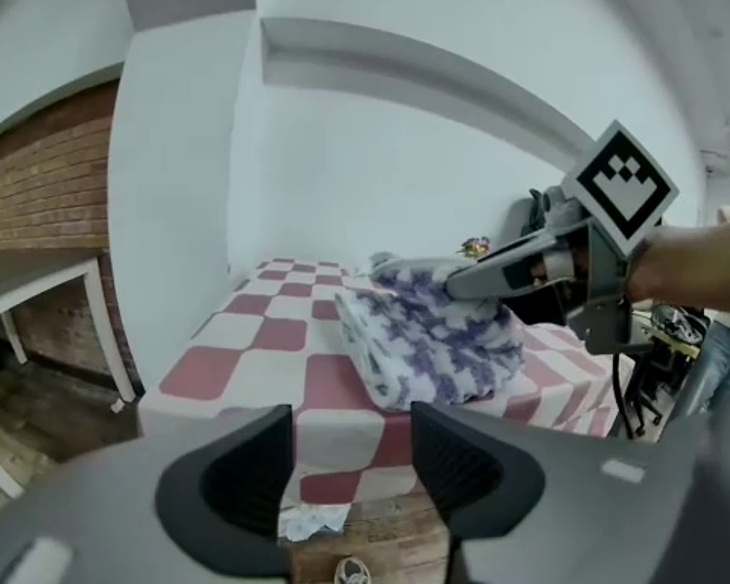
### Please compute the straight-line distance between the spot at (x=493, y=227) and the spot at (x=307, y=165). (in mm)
About 740 millimetres apart.

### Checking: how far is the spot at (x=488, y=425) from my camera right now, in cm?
Somewhere near 6.8 centimetres.

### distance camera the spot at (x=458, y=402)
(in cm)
Around 19.8 centimetres.

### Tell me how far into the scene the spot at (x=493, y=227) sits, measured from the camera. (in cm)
About 85.4 centimetres from the camera.

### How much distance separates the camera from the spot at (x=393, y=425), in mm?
Depth: 182 millimetres.

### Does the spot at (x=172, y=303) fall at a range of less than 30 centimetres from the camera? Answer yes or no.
No.

